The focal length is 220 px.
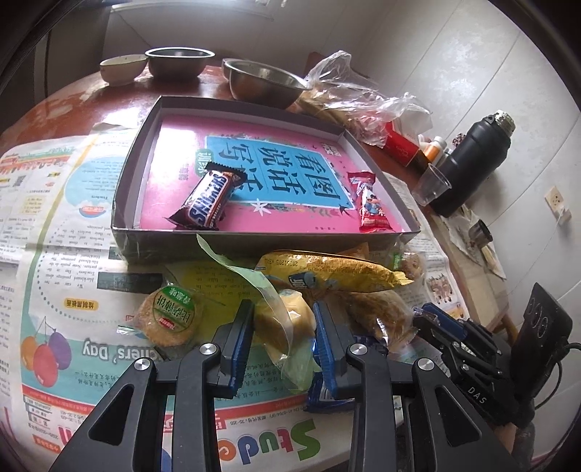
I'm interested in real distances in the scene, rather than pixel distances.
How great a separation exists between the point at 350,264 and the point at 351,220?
119 mm

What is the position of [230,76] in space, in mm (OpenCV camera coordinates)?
(-98, -307, 305)

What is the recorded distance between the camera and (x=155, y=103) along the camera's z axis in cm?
19.2

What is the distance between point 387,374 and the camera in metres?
0.062

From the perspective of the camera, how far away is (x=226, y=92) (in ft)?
1.224

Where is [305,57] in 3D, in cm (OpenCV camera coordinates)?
(11.7, -116.0, 98.6)

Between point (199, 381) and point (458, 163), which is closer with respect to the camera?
point (199, 381)

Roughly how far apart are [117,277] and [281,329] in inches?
4.72

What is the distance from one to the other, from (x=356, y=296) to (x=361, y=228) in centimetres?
8.0

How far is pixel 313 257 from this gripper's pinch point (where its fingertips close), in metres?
0.036

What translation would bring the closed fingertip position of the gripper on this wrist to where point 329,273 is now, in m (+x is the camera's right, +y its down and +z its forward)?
(0.027, -0.020, 0.006)

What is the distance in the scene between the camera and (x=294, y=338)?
0.102m

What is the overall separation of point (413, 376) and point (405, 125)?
57.5 cm

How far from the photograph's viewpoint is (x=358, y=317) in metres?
0.168

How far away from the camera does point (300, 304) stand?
0.371 feet

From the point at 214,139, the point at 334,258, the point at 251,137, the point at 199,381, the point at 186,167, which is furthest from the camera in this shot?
the point at 251,137

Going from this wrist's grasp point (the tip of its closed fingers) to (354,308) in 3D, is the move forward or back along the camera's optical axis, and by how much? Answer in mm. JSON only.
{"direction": "forward", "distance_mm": 40}

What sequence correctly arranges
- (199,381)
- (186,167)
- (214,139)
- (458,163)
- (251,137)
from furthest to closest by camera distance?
(458,163)
(251,137)
(214,139)
(186,167)
(199,381)

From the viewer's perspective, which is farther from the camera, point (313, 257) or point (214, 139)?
point (214, 139)

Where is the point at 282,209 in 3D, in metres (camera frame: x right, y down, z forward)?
(-0.003, -0.037, 0.209)

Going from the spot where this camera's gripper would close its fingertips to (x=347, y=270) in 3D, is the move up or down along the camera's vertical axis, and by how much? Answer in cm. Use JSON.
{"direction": "up", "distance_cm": 2.1}

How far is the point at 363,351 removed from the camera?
0.077 metres

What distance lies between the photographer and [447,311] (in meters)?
0.241

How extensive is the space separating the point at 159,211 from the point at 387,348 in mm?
209

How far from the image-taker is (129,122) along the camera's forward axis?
218 mm

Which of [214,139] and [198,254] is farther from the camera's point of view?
[214,139]

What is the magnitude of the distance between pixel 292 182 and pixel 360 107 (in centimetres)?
24.3
